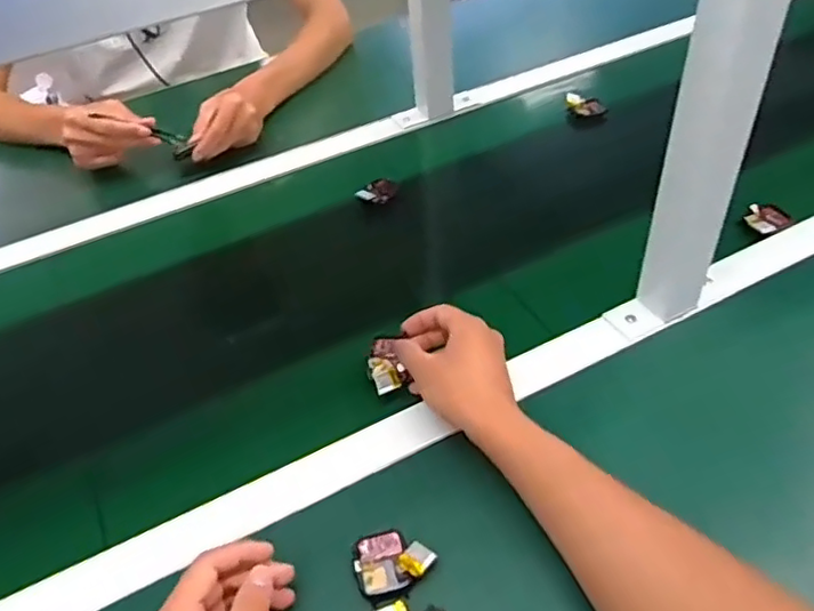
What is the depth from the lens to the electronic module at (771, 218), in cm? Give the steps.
Opposite edges: (742, 220), (793, 220)
Real span parallel to the image plane ≈ 5.4 cm
Span in pixels = 793 - 742 = 51 px
Focal length ≈ 680 px
Distance from the camera = focal length · real span / span in pixels = 680 · 5.4 / 51 = 72.0 cm
